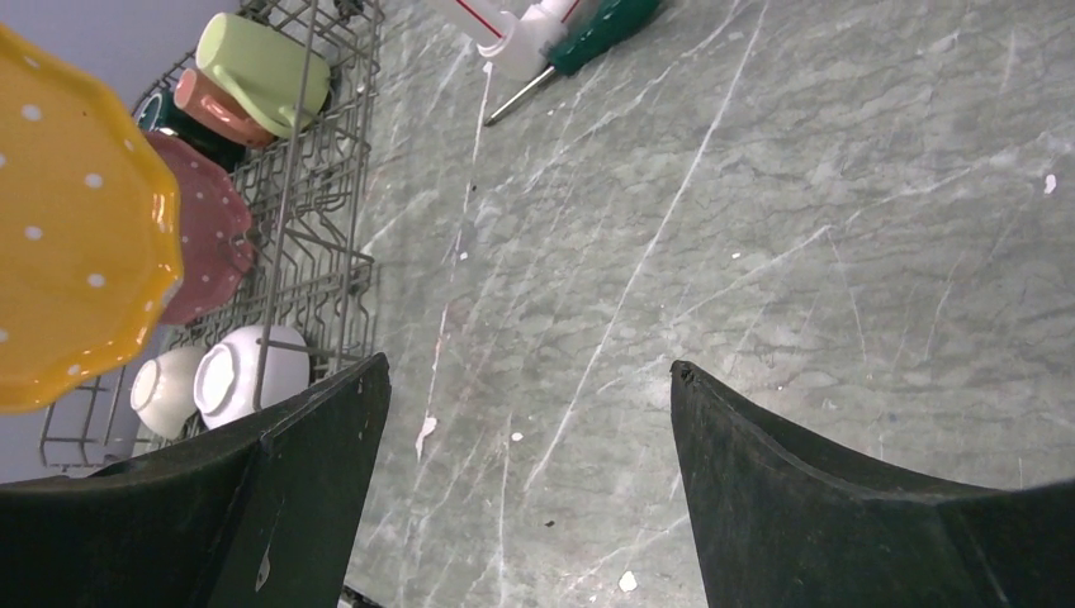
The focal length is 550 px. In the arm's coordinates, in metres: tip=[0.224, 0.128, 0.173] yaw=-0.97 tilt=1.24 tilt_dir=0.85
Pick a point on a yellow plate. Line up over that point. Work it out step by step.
Yellow plate: at (91, 262)
Spot straight below the gripper: (727, 414)
Offset right in the image ≈ -0.263 m
Offset up in the image ≈ 0.077 m
Image right, in the arm's axes = (cos(yaw), sin(yaw)) = (cos(-0.97), sin(-0.97)) = (0.565, -0.825)
Image up, in the arm's axes = (-sin(yaw), cos(yaw)) = (0.825, 0.565)
Move = offset right · image right + offset up · image up = -0.263 · (0.565, -0.825) + 0.077 · (0.825, 0.565) = (-0.085, 0.260) m
New position = tip + move = (0.224, 0.128) + (-0.085, 0.260) = (0.139, 0.388) m
Length of the move = √((-0.085)² + 0.260²) = 0.274 m
Lined up to begin with (within 0.02 m)? 0.274 ≥ 0.02, so no
